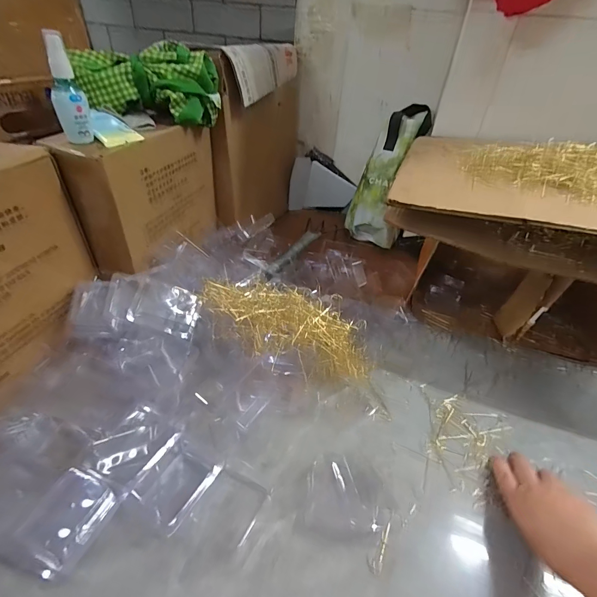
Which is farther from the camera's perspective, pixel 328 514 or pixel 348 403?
pixel 348 403

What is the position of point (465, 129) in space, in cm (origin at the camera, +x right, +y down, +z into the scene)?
(34.2, -34.5, 70.4)

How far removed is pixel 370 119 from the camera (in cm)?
87.7

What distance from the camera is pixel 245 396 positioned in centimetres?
47.2

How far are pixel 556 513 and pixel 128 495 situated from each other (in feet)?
1.409

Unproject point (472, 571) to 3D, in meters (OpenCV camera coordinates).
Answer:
(0.177, 0.278, 0.350)

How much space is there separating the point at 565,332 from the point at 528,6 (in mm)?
565

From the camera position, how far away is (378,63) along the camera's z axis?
0.805 metres

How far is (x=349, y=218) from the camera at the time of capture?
2.845ft

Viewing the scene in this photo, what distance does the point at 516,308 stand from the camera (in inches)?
23.85

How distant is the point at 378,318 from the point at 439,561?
1.214 feet

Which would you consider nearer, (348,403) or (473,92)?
(348,403)

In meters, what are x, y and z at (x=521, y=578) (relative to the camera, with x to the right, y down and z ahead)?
(0.225, 0.282, 0.347)

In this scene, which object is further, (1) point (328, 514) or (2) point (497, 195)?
(2) point (497, 195)

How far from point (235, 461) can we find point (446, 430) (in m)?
0.284

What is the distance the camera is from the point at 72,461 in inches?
15.60

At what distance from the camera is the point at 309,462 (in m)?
0.427

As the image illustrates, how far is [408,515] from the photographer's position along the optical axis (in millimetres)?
387

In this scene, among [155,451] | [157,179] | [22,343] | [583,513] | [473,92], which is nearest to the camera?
[583,513]

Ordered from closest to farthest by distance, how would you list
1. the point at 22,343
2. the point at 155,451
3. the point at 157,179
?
the point at 155,451, the point at 22,343, the point at 157,179

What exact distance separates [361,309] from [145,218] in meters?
0.408

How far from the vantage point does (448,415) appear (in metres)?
0.487

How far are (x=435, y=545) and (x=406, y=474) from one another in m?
0.075
